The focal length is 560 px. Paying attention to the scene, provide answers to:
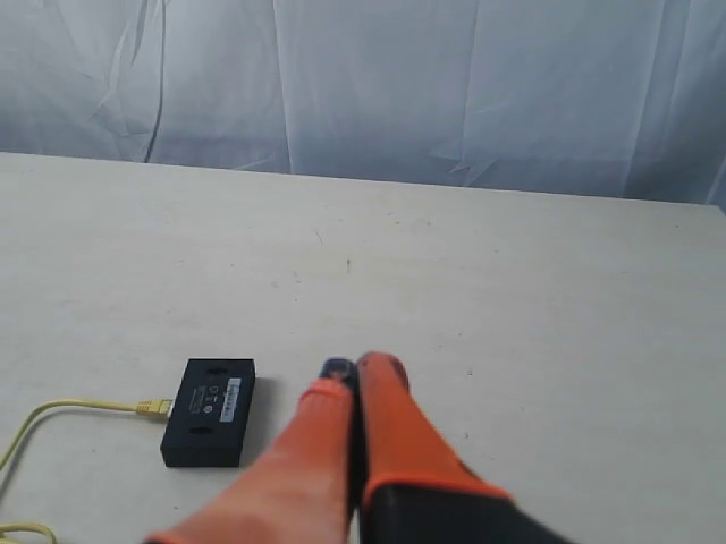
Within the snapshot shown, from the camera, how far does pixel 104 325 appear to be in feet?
1.696

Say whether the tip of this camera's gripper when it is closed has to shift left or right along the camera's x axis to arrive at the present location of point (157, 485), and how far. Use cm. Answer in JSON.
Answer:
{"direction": "left", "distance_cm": 14.1}

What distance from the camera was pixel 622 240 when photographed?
2.063ft

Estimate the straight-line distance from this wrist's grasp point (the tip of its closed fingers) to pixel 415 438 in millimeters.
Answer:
37

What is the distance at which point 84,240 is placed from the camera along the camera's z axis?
2.037 feet

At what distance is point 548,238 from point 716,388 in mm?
225

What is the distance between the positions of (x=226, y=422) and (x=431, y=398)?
0.162m

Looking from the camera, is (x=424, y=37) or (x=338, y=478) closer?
(x=338, y=478)

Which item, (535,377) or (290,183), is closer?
(535,377)

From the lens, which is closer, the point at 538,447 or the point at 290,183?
the point at 538,447

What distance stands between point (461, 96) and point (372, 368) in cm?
65.0

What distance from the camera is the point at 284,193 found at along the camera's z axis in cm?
70.5

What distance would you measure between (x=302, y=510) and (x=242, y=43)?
73.0 centimetres

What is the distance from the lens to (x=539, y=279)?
574 millimetres

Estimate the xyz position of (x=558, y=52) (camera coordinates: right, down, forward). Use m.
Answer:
(0.230, -0.228, 0.657)

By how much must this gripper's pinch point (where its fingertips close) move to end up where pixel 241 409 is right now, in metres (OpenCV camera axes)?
(-0.088, 0.087, 0.294)

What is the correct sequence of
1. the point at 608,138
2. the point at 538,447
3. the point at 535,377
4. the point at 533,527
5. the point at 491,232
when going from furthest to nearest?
the point at 608,138
the point at 491,232
the point at 535,377
the point at 538,447
the point at 533,527

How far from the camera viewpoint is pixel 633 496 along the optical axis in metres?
0.389

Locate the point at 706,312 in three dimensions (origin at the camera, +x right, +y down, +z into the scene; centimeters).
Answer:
(32.8, 6.1, 53.8)

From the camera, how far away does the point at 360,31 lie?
682 mm

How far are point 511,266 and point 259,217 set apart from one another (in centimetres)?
29.4

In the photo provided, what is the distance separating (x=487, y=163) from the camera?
0.762 metres

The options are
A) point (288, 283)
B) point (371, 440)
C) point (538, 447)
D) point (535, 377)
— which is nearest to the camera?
point (371, 440)

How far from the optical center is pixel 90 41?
2.476ft

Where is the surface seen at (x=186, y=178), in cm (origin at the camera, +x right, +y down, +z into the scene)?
(-22.8, -9.1, 73.4)

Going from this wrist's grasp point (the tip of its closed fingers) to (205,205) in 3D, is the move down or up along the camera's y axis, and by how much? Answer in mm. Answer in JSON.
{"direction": "up", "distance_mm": 84}

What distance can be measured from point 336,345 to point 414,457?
1.393ft
